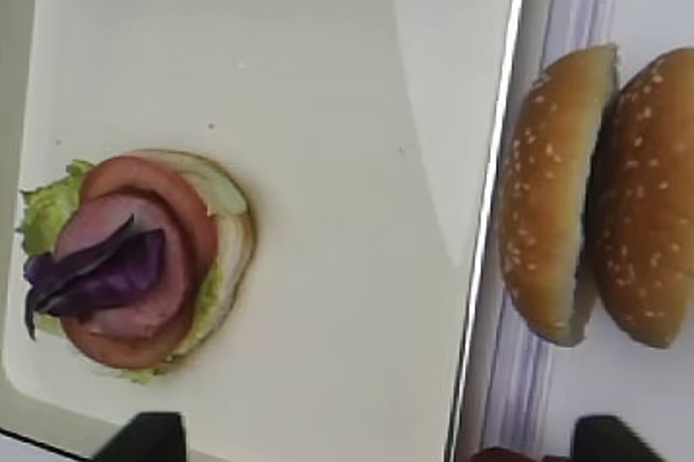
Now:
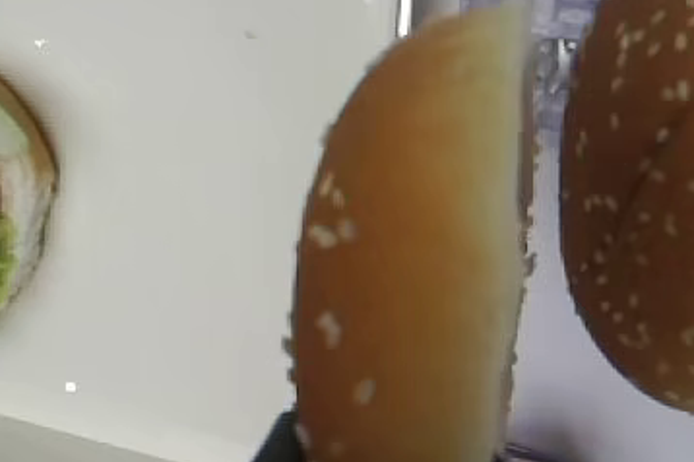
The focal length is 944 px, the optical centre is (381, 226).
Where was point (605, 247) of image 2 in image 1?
[610, 225]
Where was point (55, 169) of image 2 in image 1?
[254, 241]
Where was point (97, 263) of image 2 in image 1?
[270, 314]
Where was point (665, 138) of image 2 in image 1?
[640, 143]
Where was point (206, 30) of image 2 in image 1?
[371, 145]
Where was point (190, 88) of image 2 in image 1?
[355, 184]
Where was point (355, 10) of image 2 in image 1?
[469, 132]
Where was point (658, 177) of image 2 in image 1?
[635, 165]
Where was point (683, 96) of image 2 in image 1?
[647, 115]
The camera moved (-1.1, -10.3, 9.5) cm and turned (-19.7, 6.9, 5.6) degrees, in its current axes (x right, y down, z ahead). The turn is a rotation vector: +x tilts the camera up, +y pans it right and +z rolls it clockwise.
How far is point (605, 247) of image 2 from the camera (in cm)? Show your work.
Match in image 1: (610, 225)
Lens distortion: small
With the camera's turn undone = (610, 225) rotated by (19.7, -6.9, -5.6) degrees = (485, -128)
Parallax in y = -128 - 247 = -375 px
Pixels from centre = -128 - 226 = -354 px
Depth = (focal length * move down - pixels from centre * move ahead) / parallax = (944 * (-10.3) - (-354) * 9.5) / (-375) = (-9723.2 - (-3363)) / (-375) = -6360.2 / (-375) = 17.0 cm
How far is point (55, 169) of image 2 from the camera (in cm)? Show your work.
Match in image 1: (254, 241)
Lens distortion: small
With the camera's turn undone = (254, 241) rotated by (19.7, -6.9, -5.6) degrees = (110, -79)
Parallax in y = -79 - 169 = -248 px
Pixels from centre = -79 - 226 = -305 px
Depth = (focal length * move down - pixels from centre * move ahead) / parallax = (944 * (-10.3) - (-305) * 9.5) / (-248) = (-9723.2 - (-2897.5)) / (-248) = -6825.7 / (-248) = 27.5 cm
